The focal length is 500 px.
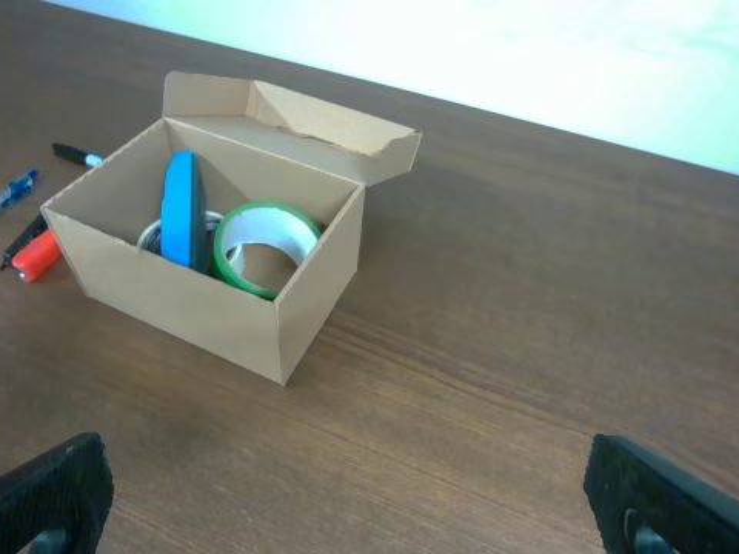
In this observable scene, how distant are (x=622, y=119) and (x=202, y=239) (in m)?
0.52

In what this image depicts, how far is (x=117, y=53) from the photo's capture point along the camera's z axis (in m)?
0.69

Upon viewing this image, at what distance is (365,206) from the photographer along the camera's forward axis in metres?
0.52

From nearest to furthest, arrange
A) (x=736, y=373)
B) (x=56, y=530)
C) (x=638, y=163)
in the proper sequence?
(x=56, y=530)
(x=736, y=373)
(x=638, y=163)

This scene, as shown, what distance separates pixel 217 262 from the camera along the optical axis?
365mm

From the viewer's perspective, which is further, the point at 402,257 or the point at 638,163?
the point at 638,163

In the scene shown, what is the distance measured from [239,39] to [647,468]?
2.550 feet

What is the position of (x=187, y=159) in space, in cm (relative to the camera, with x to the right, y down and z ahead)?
(-15.6, -10.0, 42.0)

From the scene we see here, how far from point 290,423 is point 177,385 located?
0.09 m

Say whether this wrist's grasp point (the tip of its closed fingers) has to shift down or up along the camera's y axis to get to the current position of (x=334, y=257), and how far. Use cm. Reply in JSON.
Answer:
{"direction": "up", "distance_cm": 4.9}

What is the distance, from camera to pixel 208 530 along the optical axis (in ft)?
1.02

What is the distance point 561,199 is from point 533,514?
0.34 m

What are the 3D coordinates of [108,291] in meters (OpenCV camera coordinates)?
(-0.208, 0.012, 0.390)

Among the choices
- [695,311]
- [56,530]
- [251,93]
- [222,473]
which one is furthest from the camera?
[251,93]

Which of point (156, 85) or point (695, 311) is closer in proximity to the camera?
point (695, 311)

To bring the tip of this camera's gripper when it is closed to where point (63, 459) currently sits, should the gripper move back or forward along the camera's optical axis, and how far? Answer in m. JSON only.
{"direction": "back", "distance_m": 0.017}

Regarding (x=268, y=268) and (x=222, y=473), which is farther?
(x=268, y=268)

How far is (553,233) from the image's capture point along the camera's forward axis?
0.52m

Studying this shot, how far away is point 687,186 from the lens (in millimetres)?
589

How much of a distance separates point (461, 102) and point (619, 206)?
0.25 metres

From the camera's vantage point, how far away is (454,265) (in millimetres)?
477

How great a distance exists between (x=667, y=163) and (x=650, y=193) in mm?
73

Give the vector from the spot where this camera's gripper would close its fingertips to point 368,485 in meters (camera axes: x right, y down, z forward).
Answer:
(0.003, 0.107, 0.243)

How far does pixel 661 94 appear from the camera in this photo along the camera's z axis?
0.58 meters

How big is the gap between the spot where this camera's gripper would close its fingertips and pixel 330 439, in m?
0.28

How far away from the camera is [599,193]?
1.866 feet

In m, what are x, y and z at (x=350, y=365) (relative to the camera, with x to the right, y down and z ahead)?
(-0.016, 0.070, 0.396)
